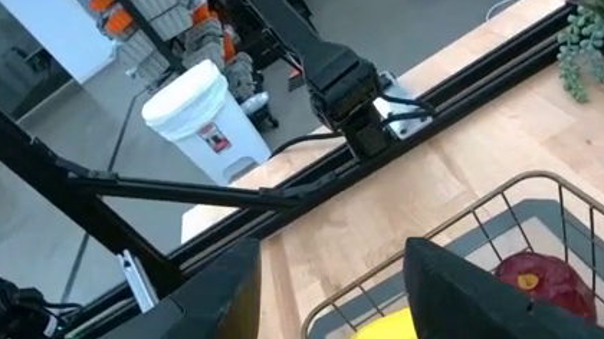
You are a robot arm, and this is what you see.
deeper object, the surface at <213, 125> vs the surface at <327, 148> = the surface at <213, 125>
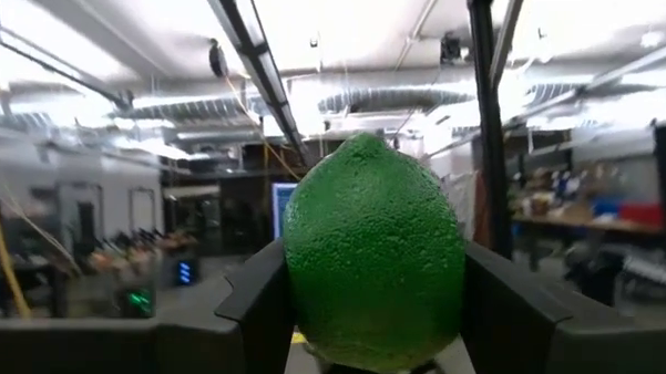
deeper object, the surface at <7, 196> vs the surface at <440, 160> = the surface at <440, 160>
